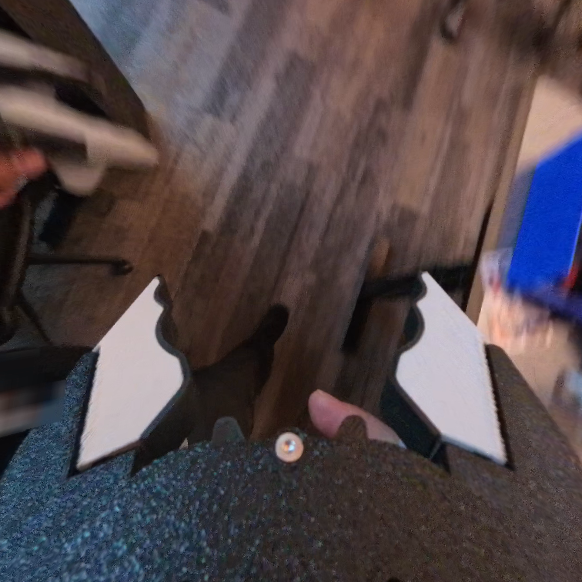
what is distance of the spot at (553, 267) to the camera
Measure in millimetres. 389 mm.
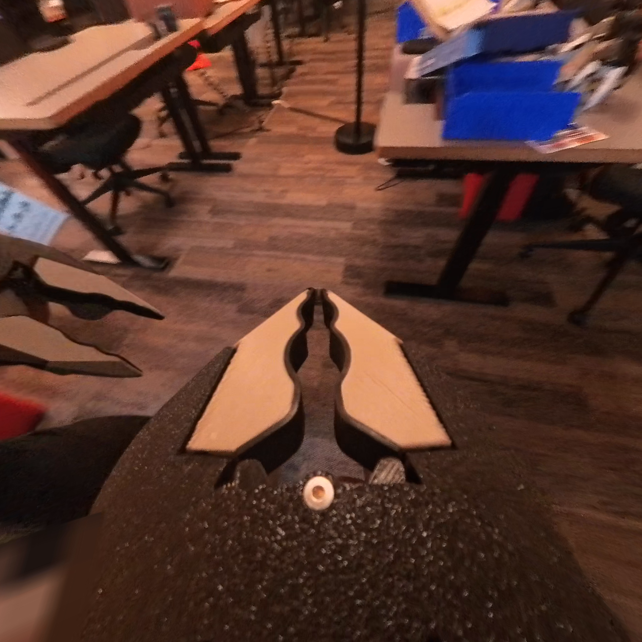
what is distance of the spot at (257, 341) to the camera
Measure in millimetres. 98 mm.
